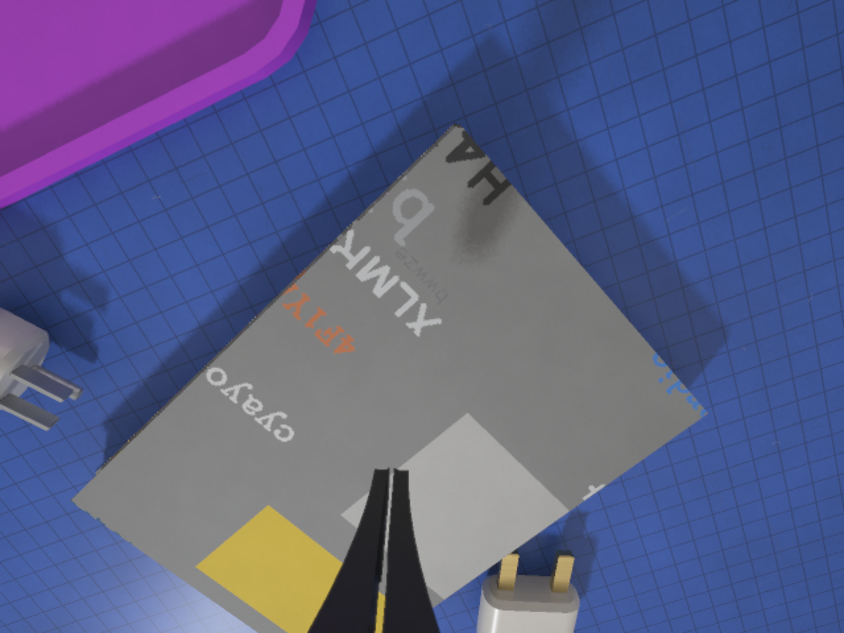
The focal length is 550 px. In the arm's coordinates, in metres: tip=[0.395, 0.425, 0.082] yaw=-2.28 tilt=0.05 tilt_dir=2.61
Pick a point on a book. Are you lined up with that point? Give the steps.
Book: at (397, 379)
Spot straight below the gripper: (396, 407)
Error right in the image ≈ 0.000 m
Error up in the image ≈ 0.011 m
Image right, in the arm's axes = (cos(yaw), sin(yaw)) = (cos(-2.28), sin(-2.28)) = (-0.651, -0.759)
Image up, in the arm's axes = (-sin(yaw), cos(yaw)) = (0.759, -0.651)
Move = error right × image right + error up × image up = 0.000 × (-0.651, -0.759) + 0.011 × (0.759, -0.651) = (0.008, -0.007) m
Target = tip + move = (0.395, 0.425) + (0.008, -0.007) = (0.403, 0.418) m
Length of the move = √(0.008² + (-0.007)²) = 0.011 m
Lined up (within 0.02 m)? 0.011 < 0.02, so yes
